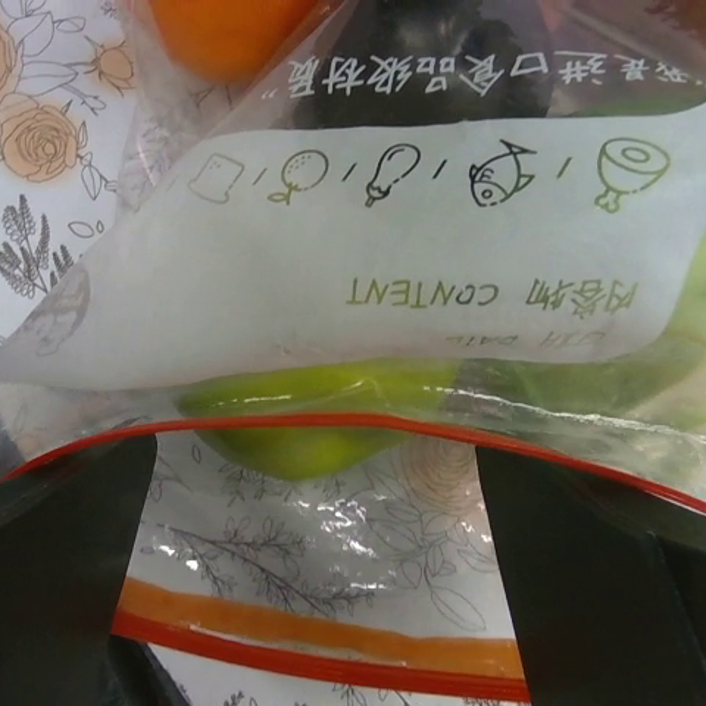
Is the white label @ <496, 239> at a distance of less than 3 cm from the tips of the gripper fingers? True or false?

false

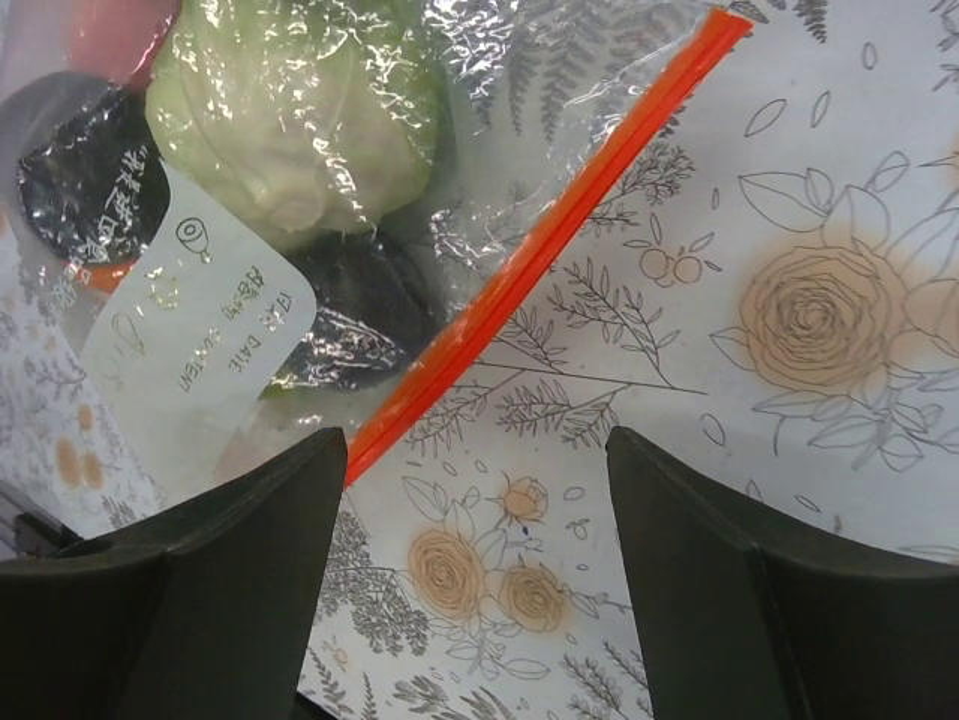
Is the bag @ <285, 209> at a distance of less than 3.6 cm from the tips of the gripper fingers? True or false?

false

